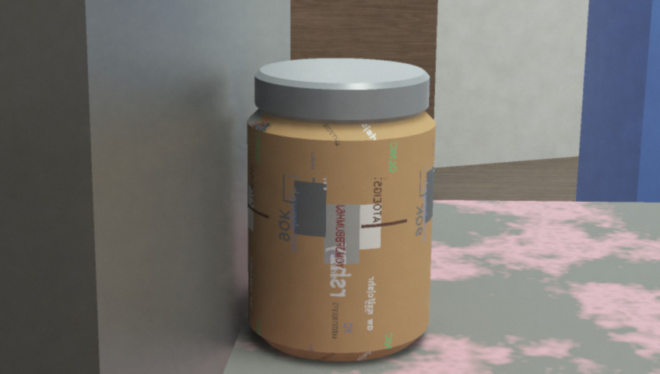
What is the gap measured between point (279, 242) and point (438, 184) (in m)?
3.109

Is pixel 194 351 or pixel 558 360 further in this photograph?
pixel 558 360

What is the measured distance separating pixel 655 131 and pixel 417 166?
1.307 metres

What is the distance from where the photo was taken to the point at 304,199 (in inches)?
16.96

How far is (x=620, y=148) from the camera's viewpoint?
179.2 centimetres

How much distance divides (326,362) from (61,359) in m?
0.199

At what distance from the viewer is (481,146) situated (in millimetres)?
3780

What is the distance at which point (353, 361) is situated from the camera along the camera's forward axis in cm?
45.1

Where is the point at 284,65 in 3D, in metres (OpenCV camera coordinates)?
(-0.018, -0.047, 0.462)

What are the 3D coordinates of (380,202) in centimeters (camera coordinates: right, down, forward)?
(1.9, 0.6, 43.2)

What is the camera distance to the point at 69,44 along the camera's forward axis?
0.243 metres

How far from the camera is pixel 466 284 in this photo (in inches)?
21.23

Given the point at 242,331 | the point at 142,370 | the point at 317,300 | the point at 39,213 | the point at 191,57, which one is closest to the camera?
the point at 39,213

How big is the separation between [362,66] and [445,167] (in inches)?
129.72

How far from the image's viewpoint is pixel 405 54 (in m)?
3.331

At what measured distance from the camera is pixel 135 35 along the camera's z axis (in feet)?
0.936

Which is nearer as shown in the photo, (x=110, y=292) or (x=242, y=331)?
(x=110, y=292)
